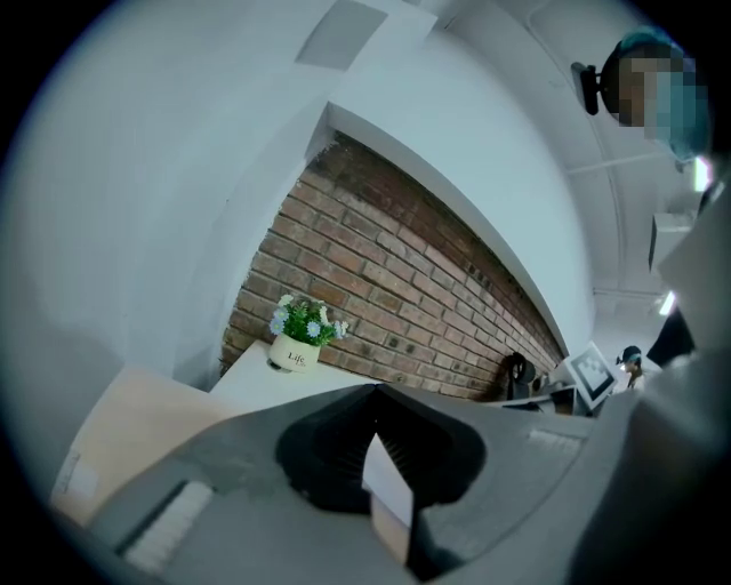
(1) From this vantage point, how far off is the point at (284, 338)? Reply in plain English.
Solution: 38.0 centimetres from the camera.
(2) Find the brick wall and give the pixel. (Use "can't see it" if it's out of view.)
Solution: (376, 286)
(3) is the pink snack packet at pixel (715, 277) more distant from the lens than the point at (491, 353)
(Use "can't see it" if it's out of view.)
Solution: can't see it
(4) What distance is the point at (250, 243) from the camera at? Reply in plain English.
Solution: Looks like 39.6 centimetres.
